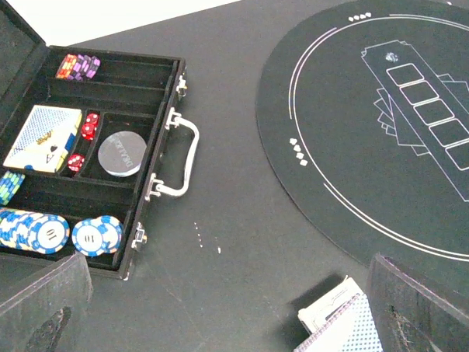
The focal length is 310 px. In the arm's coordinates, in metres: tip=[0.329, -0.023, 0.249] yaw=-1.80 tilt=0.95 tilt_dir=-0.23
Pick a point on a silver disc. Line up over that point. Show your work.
Silver disc: at (120, 153)
Spot straight below the gripper: (229, 315)
Error right in the image ≈ -0.135 m
Error up in the image ≈ 0.180 m
Image right, in the arm's axes = (cos(yaw), sin(yaw)) = (cos(-1.80), sin(-1.80)) = (-0.227, -0.974)
Image up, in the arm's axes = (-sin(yaw), cos(yaw)) = (0.974, -0.227)
Move = error right * image right + error up * image up = -0.135 * (-0.227, -0.974) + 0.180 * (0.974, -0.227) = (0.206, 0.091) m
New position = tip + move = (0.329, -0.023) + (0.206, 0.091) = (0.535, 0.068) m
Length of the move = sqrt(0.206^2 + 0.091^2) = 0.225 m
Lined up before the move (within 0.02 m)? 0.225 >= 0.02, so no
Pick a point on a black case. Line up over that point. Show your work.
Black case: at (136, 91)
Spot straight below the gripper: (229, 315)
Error right in the image ≈ -0.127 m
Error up in the image ≈ 0.272 m
Image right, in the arm's axes = (cos(yaw), sin(yaw)) = (cos(-1.80), sin(-1.80)) = (-0.227, -0.974)
Image up, in the arm's axes = (-sin(yaw), cos(yaw)) = (0.974, -0.227)
Move = error right * image right + error up * image up = -0.127 * (-0.227, -0.974) + 0.272 * (0.974, -0.227) = (0.294, 0.062) m
New position = tip + move = (0.329, -0.023) + (0.294, 0.062) = (0.623, 0.039) m
Length of the move = sqrt(0.294^2 + 0.062^2) = 0.300 m
Lined up before the move (within 0.02 m)? 0.300 >= 0.02, so no
